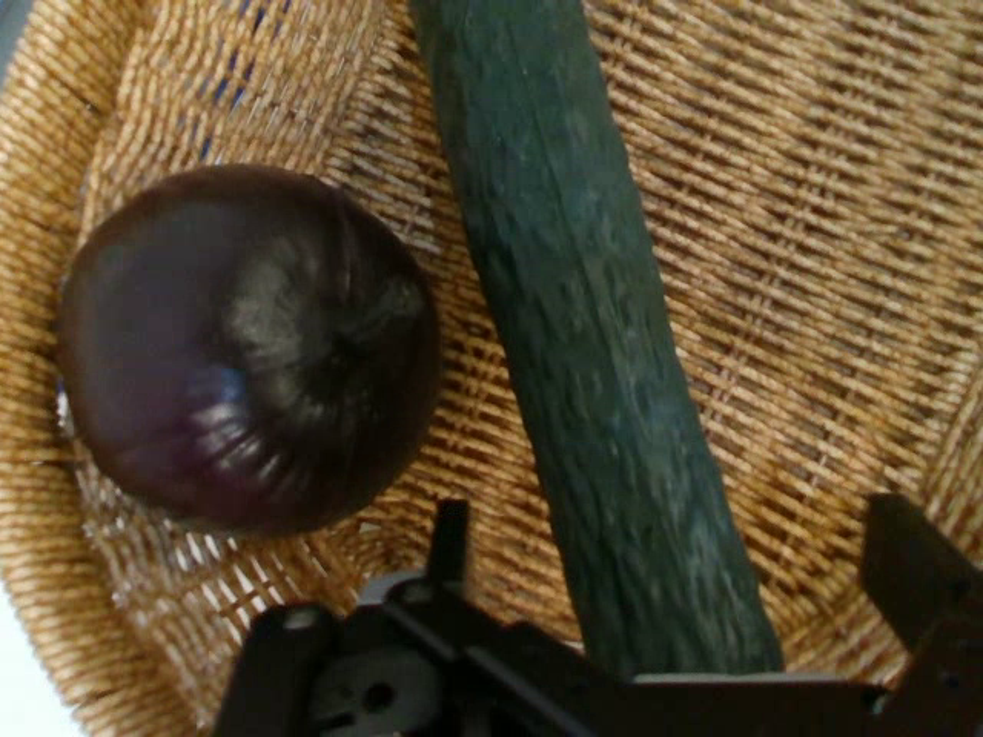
<question>Would the dark purple onion at 244,347 go between two walls 0.2 metres apart? Return a boolean.</question>
<answer>true</answer>
<question>Distance of the cucumber at 599,353 from the lens? [meters] A rough figure will do.</question>
<answer>0.18</answer>
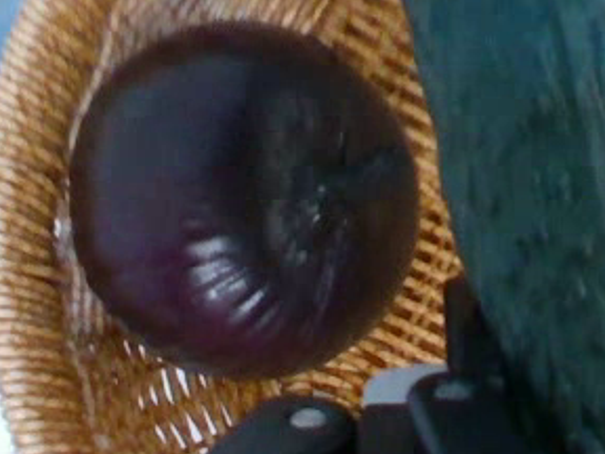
<question>Would the red onion at 244,198 go between two walls 0.036 metres apart? Return a boolean.</question>
<answer>false</answer>
<question>Distance of the red onion at 244,198 from the lens? [meters] A rough figure will do.</question>
<answer>0.26</answer>
